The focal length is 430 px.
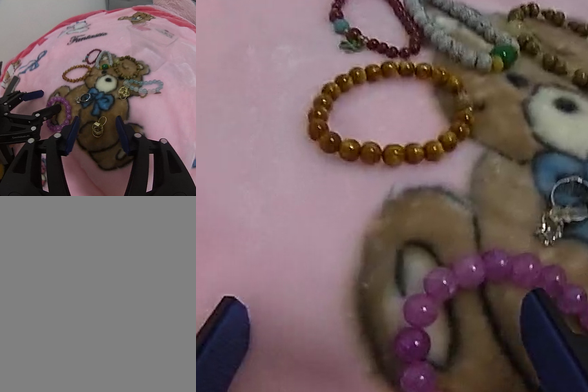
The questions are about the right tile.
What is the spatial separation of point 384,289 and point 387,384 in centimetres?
2.8

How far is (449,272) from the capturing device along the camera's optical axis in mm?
122

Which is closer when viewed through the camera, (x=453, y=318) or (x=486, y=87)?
(x=453, y=318)

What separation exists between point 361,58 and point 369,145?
61 mm

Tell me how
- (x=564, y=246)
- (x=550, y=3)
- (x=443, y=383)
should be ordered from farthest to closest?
(x=550, y=3) > (x=564, y=246) > (x=443, y=383)

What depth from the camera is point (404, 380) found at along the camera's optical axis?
0.106 metres

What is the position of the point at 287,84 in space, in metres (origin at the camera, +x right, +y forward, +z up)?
(-0.044, 0.171, 0.047)

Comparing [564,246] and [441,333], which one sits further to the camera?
[564,246]

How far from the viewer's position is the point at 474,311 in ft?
0.391

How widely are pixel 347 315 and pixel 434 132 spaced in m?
0.080

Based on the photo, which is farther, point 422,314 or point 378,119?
point 378,119

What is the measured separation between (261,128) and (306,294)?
2.74 inches

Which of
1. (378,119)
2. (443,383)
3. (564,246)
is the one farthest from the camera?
(378,119)

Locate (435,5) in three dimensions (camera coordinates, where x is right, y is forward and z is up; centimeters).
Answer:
(2.5, 22.5, 10.9)

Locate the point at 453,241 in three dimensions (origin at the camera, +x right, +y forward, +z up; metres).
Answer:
(0.019, 0.132, -0.014)

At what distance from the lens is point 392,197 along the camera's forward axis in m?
0.140

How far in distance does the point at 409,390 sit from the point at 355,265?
0.040 metres

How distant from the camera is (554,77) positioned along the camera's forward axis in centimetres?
19.2

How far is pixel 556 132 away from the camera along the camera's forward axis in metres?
0.169

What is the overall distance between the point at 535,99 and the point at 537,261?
0.280ft

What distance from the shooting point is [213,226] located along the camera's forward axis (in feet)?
0.420

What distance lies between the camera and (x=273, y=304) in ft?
0.380

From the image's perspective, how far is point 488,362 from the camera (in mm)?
112
